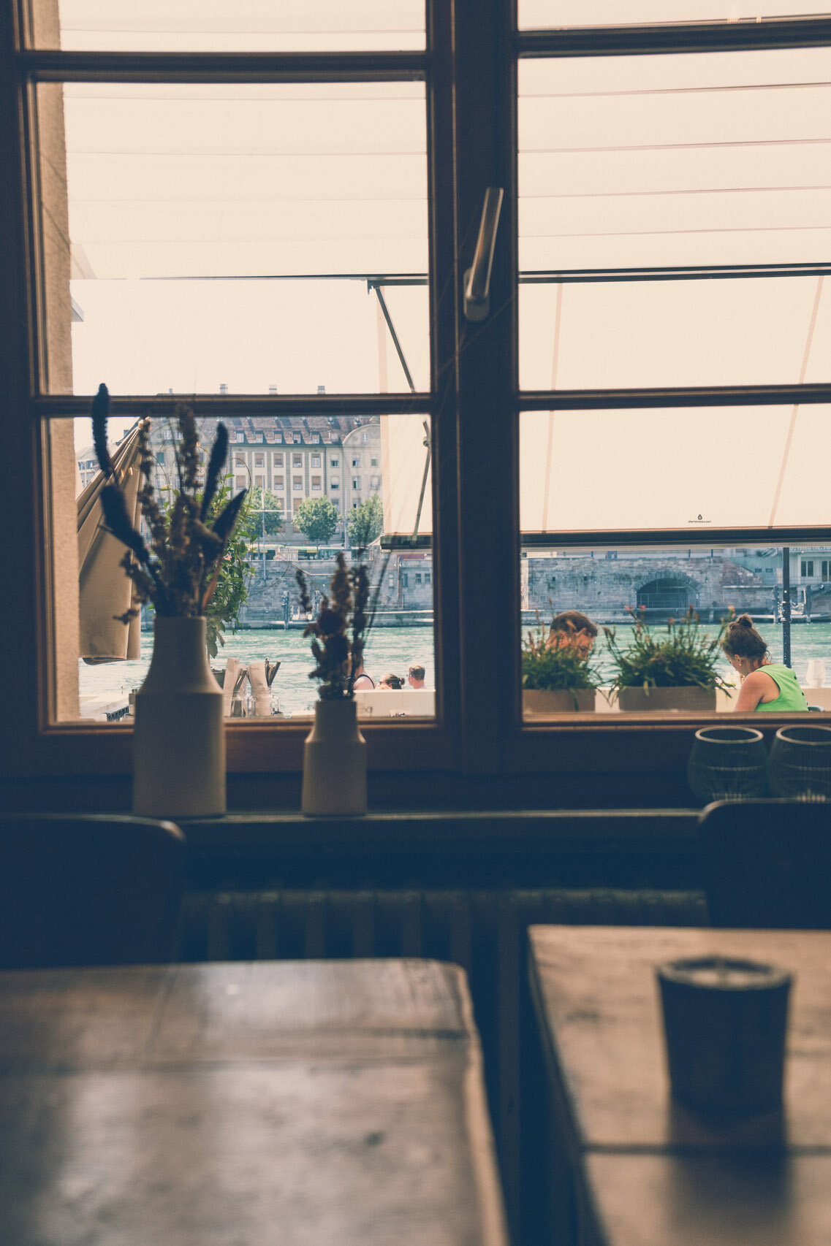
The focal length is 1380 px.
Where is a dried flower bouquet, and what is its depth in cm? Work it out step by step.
Pixel: (172, 527)
Opposite edges: (105, 385), (185, 614)
Apparent size = sqrt((185 - 105)^2 + (614 - 385)^2) = 243 px
Actual size: about 24.9 cm
Distance = focal length * actual size / apparent size = 1380 * 24.9 / 243 = 141.4 cm
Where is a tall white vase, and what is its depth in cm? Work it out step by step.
Pixel: (177, 728)
Opposite edges: (177, 815), (180, 618)
Apparent size = sqrt((180 - 177)^2 + (815 - 618)^2) = 197 px
Actual size: about 19.7 cm
Distance = focal length * actual size / apparent size = 1380 * 19.7 / 197 = 138.0 cm
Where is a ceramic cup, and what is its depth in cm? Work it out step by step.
Pixel: (725, 1032)
Opposite edges: (710, 956), (740, 1110)
Apparent size = sqrt((740 - 710)^2 + (1110 - 956)^2) = 157 px
Actual size: about 9.1 cm
Distance = focal length * actual size / apparent size = 1380 * 9.1 / 157 = 80.0 cm
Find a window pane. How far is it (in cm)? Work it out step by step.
Pixel: (245, 236)
Opposite edges: (47, 217), (425, 254)
Apparent size = sqrt((425 - 47)^2 + (254 - 217)^2) = 380 px
Actual size: about 45.1 cm
Distance = focal length * actual size / apparent size = 1380 * 45.1 / 380 = 163.8 cm
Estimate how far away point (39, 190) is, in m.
1.50
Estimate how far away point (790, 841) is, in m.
1.13
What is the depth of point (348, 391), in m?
1.55
